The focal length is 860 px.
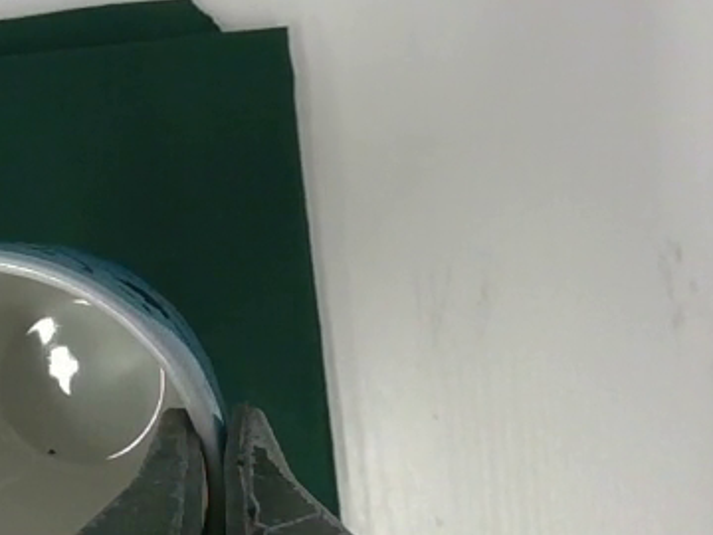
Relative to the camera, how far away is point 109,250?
0.931 ft

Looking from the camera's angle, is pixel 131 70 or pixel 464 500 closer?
pixel 131 70

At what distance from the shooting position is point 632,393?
0.329 m

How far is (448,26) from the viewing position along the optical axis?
31.5 centimetres

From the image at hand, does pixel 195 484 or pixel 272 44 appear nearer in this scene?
pixel 195 484

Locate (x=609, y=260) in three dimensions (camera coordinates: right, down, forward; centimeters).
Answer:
(8.9, -0.2, 32.7)

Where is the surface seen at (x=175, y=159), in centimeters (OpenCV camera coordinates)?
(-6.2, -3.7, 28.8)

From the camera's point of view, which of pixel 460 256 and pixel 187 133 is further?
pixel 460 256

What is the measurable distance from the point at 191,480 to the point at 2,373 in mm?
104

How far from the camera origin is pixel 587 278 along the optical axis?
32.5 centimetres

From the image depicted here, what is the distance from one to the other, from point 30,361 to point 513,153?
0.193 metres

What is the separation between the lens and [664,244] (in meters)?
0.331

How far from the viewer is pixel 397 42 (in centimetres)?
31.1

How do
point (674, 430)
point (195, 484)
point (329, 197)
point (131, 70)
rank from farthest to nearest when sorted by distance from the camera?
point (674, 430) → point (329, 197) → point (131, 70) → point (195, 484)

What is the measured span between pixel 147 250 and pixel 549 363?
150 millimetres

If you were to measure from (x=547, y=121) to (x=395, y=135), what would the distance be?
5.5 centimetres

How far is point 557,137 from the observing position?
323 mm

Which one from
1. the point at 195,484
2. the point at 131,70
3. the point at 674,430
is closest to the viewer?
the point at 195,484

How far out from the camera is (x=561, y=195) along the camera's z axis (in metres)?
0.323

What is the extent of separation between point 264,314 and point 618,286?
13.0 cm

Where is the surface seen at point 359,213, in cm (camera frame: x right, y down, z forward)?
(0.0, -1.9, 30.8)

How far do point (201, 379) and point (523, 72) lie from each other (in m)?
0.219

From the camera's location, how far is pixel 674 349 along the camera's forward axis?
332mm
